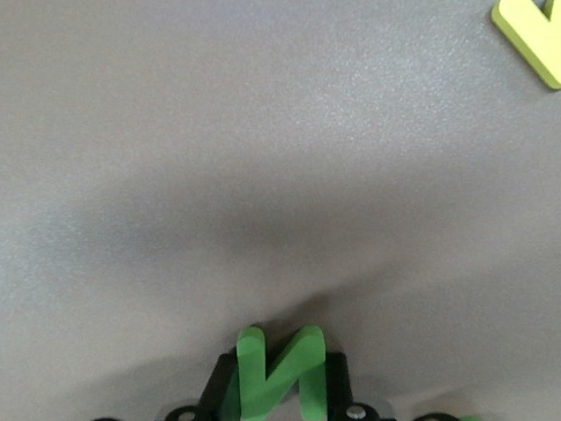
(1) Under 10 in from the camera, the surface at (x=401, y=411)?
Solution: Yes
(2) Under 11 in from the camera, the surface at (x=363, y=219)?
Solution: Yes
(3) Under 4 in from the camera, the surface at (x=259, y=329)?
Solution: No
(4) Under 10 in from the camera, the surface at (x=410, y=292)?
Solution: Yes
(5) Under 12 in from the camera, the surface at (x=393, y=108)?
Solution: Yes
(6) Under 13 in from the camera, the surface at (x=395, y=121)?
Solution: Yes
